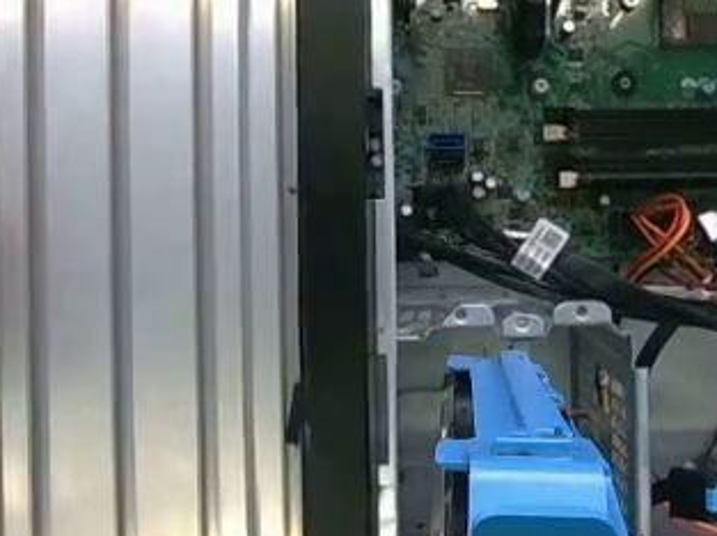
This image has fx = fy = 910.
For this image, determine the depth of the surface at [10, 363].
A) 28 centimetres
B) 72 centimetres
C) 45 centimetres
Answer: C)
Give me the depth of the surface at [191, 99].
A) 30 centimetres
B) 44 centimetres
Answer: B)
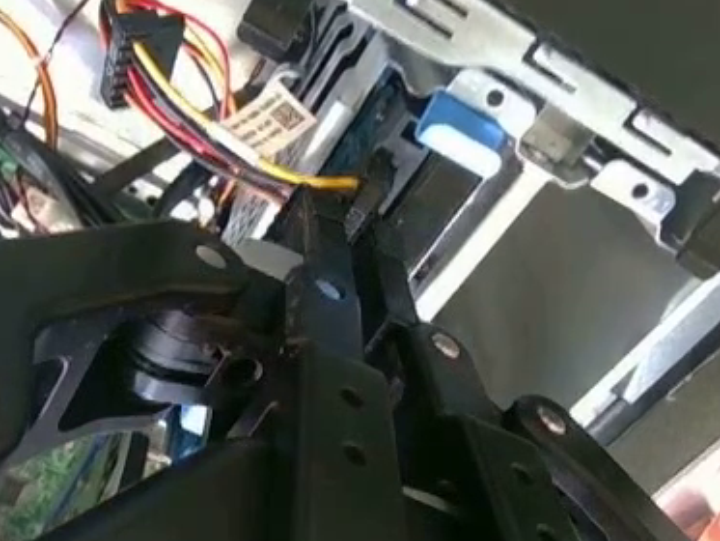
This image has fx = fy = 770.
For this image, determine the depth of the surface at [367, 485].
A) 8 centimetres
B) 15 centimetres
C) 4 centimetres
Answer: A)
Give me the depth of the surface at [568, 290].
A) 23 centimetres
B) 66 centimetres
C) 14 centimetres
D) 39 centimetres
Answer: A)
